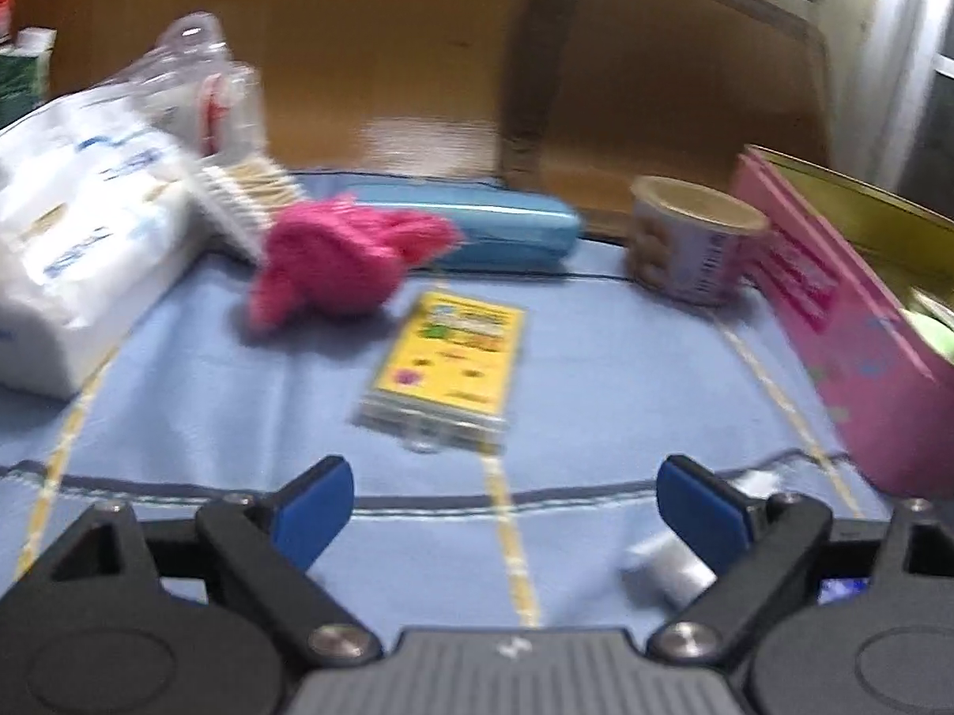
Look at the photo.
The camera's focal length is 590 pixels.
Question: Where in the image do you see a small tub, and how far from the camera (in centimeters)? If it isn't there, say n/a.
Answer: 698,240, 32.1 cm

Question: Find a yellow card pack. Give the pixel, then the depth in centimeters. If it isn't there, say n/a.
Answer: 449,370, 22.7 cm

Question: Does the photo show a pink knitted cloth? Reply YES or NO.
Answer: YES

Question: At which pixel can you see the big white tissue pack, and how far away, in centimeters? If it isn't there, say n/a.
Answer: 58,252, 17.6 cm

